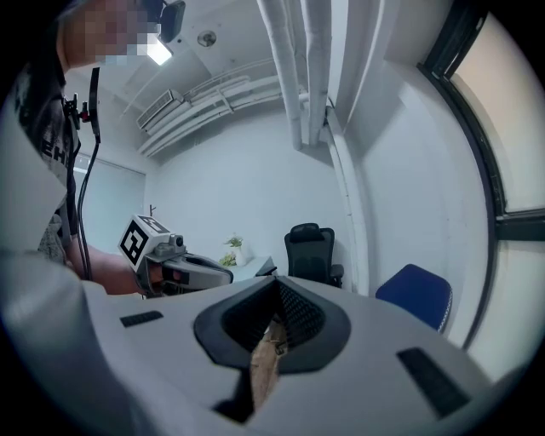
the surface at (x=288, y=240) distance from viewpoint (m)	1.315
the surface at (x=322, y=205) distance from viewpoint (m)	1.370
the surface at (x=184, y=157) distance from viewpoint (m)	1.914
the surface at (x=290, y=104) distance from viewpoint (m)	0.796
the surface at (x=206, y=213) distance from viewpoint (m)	1.709
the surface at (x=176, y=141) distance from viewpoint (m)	2.021
